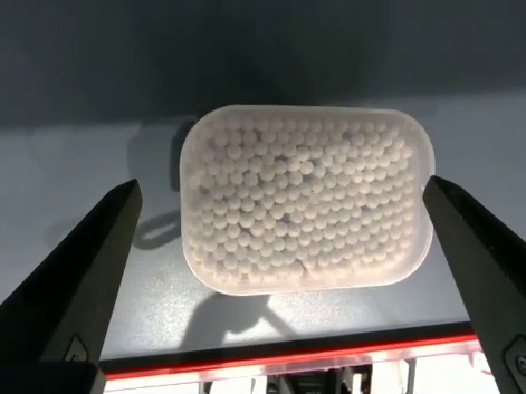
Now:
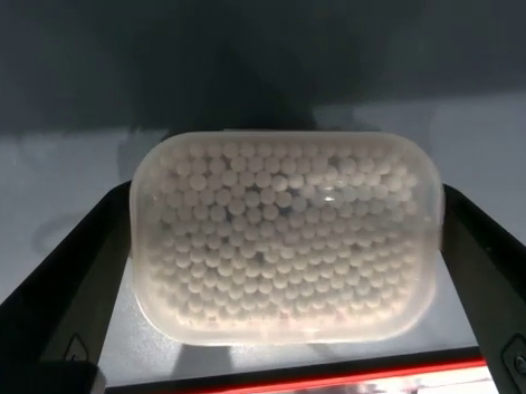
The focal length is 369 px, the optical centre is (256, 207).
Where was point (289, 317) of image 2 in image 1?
[311, 271]
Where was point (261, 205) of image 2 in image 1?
[288, 173]
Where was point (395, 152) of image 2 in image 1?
[396, 127]
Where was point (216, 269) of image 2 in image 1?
[249, 230]
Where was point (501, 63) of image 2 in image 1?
[490, 62]
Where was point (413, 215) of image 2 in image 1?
[411, 181]
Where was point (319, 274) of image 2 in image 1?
[337, 231]
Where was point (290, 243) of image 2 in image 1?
[313, 206]
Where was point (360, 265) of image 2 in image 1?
[369, 223]
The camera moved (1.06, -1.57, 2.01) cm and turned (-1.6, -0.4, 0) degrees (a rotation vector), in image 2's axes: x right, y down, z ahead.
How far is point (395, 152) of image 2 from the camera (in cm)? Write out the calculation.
Same point in image 1: (396, 127)
Lens distortion: small
With the camera's turn undone = (396, 127) rotated by (1.6, 0.4, 0) degrees = (400, 116)
Parallax in y = 116 − 152 = -36 px
Pixels from centre = 116 − 207 = -91 px
Depth = (focal length × move down − pixels from centre × move ahead) / parallax = (369 × (-1.57) − (-91) × 2.01) / (-36) = (-579.33 − (-182.91)) / (-36) = -396.42 / (-36) = 11.0 cm
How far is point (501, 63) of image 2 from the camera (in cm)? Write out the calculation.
Same point in image 1: (490, 62)
Lens distortion: small
With the camera's turn undone = (490, 62) rotated by (1.6, 0.4, 0) degrees = (496, 49)
Parallax in y = 49 − 63 = -14 px
Pixels from centre = 49 − 207 = -158 px
Depth = (focal length × move down − pixels from centre × move ahead) / parallax = (369 × (-1.57) − (-158) × 2.01) / (-14) = (-579.33 − (-317.58)) / (-14) = -261.75 / (-14) = 18.7 cm
